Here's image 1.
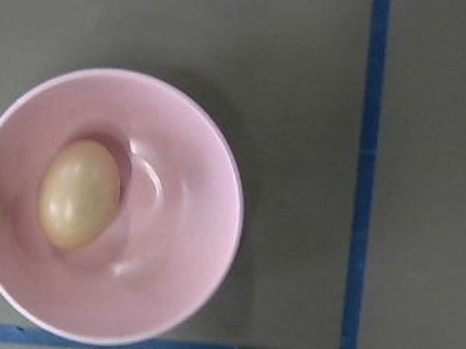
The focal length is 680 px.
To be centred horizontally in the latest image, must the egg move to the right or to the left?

right

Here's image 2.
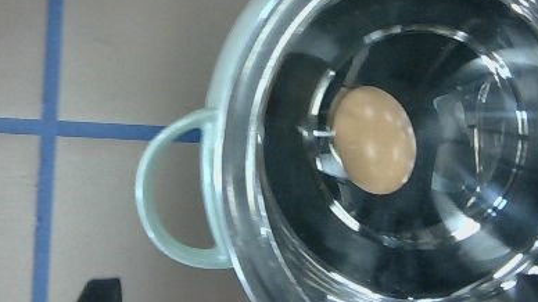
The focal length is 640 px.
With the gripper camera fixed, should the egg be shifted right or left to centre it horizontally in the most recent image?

left

